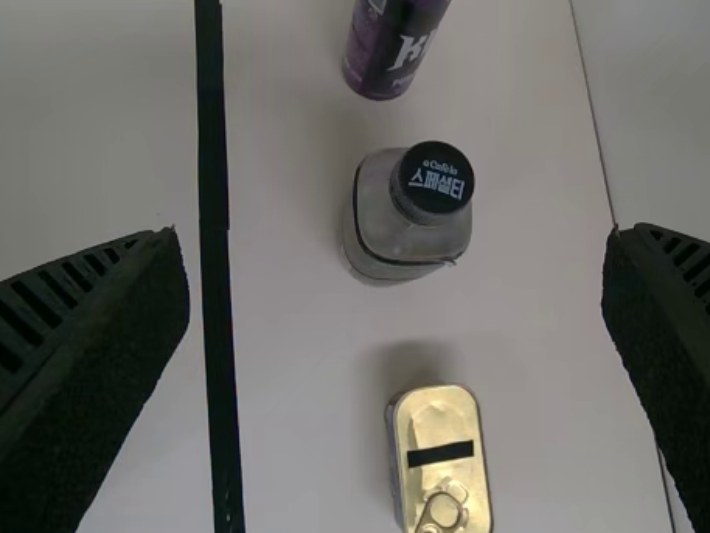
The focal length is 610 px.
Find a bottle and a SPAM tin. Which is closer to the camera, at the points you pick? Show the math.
Bottle: pixel (382, 240), depth ≈ 32.4 cm
SPAM tin: pixel (442, 476), depth ≈ 37.5 cm
Compare the depths: 32.4 < 37.5
Closer: bottle
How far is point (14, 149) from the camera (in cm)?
40.2
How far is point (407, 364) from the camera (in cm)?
43.2
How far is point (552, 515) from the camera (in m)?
0.430
